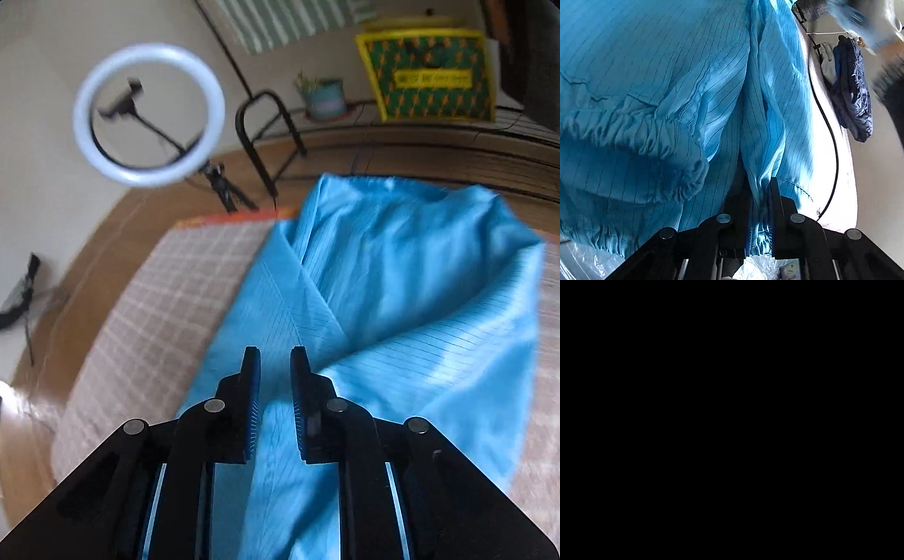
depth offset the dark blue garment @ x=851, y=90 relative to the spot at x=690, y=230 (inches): 14.2
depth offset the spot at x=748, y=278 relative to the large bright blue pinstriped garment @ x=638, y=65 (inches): 15.2
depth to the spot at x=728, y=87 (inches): 4.7
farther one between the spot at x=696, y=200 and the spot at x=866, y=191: spot at x=866, y=191
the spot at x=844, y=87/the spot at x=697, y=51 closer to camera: spot at x=697, y=51
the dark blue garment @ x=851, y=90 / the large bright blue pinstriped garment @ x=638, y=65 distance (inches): 21.0
